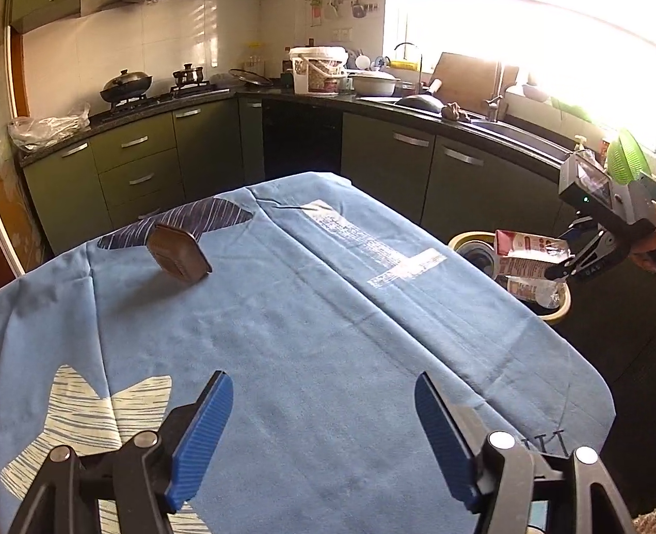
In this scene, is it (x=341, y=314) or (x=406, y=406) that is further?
(x=341, y=314)

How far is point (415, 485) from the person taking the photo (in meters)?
0.17

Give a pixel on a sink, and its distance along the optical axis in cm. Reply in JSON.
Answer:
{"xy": [517, 130], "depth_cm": 97.4}

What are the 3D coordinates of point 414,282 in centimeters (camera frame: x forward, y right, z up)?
(35.0, 9.8, -1.6)

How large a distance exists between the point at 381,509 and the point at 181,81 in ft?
7.06

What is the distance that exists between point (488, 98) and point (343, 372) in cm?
132.2

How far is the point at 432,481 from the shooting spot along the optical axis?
175 millimetres

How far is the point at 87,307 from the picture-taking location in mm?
292

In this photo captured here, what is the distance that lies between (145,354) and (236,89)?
190.9 centimetres

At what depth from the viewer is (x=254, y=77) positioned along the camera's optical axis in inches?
72.26

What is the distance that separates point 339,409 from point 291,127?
54.29 inches

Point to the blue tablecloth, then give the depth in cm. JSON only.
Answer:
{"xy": [305, 319], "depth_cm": 29.7}

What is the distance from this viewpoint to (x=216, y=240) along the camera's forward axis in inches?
15.72

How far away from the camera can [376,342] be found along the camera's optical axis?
0.28m

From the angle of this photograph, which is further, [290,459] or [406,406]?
[406,406]

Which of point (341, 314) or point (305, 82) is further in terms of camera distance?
point (305, 82)

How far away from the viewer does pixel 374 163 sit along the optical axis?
3.561ft

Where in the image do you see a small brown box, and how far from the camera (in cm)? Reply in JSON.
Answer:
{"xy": [179, 260], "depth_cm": 30.7}

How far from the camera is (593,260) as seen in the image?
0.882 feet

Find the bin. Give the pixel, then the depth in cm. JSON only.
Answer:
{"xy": [463, 241], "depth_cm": 52.8}

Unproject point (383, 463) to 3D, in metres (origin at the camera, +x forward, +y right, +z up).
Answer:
(0.188, 0.040, -0.135)
